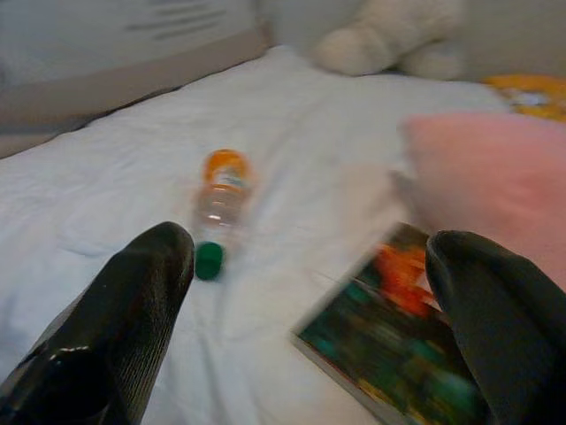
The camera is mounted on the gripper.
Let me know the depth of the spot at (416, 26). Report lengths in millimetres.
Around 989 millimetres.

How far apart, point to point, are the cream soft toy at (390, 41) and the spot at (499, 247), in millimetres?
About 1082 millimetres.

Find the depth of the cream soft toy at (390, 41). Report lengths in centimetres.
101 centimetres.

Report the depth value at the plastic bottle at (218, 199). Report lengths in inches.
I'd say 16 inches.

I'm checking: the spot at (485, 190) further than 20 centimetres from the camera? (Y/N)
Y

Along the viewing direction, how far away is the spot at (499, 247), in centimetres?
Around 8 centimetres.

